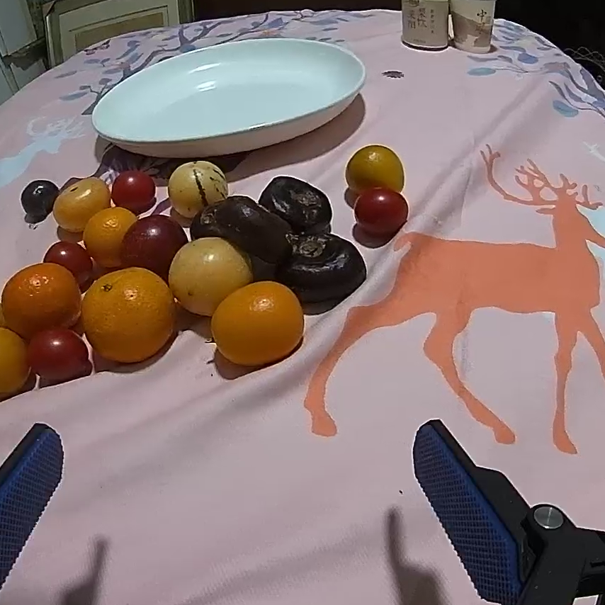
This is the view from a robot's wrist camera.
Operator: For which would a laser rangefinder at the camera measure a longer light flight time: the orange fruit at <259, 324> or the paper cup?
Robot: the paper cup
Operator: If the orange fruit at <259, 324> were pushed straight away from the paper cup, which way would it move from the camera's view, right or left?
Robot: left
Operator: To stop the paper cup from being pushed sideways into the orange fruit at <259, 324>, which side of the paper cup should a stopper go on, right or left, as the camera sees it?
Robot: left
Operator: Which of the paper cup or the orange fruit at <259, 324> has the larger y coordinate if y increases upward in the image?
Robot: the paper cup
Operator: Cutting away the image from the top down, is the orange fruit at <259, 324> gone before the paper cup?
Robot: no
